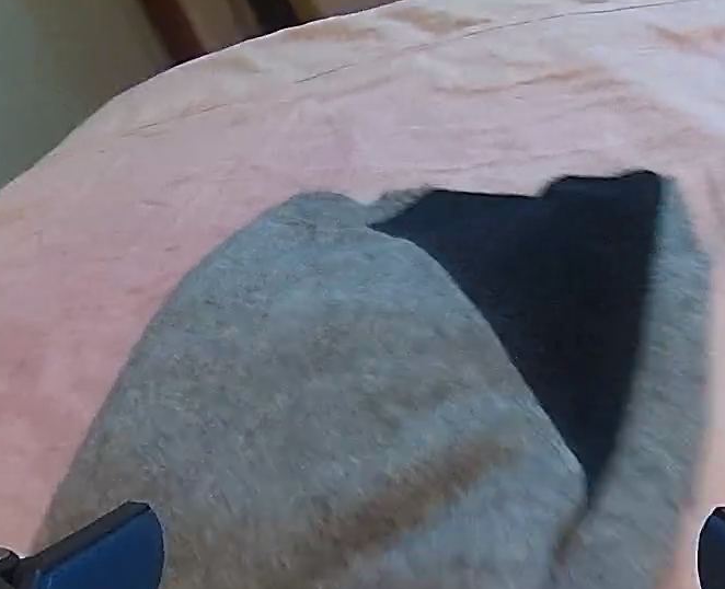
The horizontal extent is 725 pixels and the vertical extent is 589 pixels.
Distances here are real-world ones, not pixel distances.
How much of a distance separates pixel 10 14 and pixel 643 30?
107.7cm

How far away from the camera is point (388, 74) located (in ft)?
1.845

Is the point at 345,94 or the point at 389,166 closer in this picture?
the point at 389,166

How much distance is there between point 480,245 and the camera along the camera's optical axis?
286 mm

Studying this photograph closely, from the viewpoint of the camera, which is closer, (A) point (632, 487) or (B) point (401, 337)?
(A) point (632, 487)

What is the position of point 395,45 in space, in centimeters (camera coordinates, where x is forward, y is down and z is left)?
(61.7, -19.5, -2.4)

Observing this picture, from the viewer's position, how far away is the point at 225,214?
486 millimetres

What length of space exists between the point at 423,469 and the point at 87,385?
0.771ft

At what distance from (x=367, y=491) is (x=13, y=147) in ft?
3.682

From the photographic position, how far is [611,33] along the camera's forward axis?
0.471m

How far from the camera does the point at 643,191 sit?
26.8cm

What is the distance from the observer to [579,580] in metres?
0.186

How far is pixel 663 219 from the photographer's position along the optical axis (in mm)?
254

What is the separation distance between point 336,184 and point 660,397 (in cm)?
27.5

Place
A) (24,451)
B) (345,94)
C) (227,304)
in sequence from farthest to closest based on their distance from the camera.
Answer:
(345,94) > (24,451) > (227,304)

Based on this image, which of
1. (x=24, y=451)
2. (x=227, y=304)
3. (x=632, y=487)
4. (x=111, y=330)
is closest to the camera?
(x=632, y=487)

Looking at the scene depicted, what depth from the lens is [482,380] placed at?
9.00 inches

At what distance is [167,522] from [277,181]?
0.952 ft

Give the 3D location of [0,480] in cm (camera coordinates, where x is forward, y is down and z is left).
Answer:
(35.5, 8.6, 17.4)

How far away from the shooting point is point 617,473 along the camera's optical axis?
7.97 inches

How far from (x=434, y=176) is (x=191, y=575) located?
25.5 centimetres

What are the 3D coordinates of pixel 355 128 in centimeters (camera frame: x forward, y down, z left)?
(51.1, -10.5, 0.5)

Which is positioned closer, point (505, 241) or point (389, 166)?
point (505, 241)
